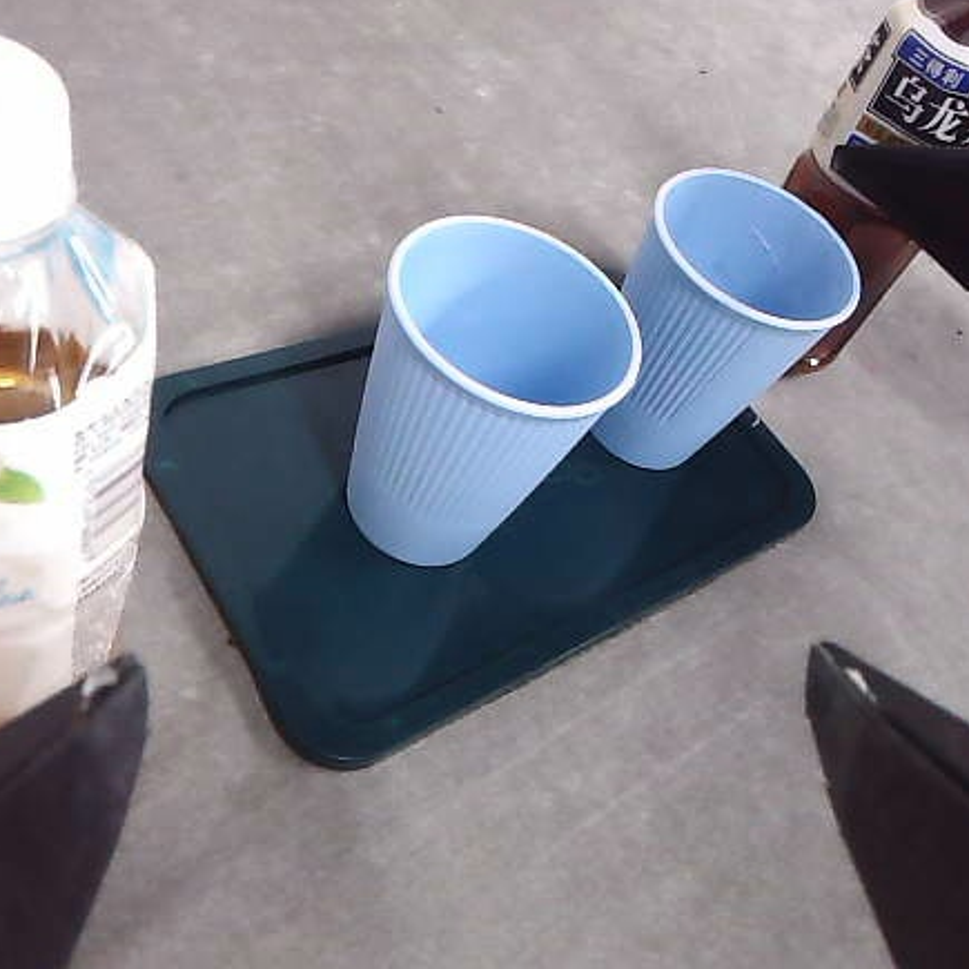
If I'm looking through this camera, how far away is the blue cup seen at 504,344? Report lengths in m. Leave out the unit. 0.364
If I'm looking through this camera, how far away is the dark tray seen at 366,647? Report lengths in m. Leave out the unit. 0.347
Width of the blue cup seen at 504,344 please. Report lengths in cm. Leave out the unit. 7.5
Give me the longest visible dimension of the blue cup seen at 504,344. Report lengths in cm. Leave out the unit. 11.7
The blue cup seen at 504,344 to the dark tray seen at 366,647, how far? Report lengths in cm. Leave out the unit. 11.7
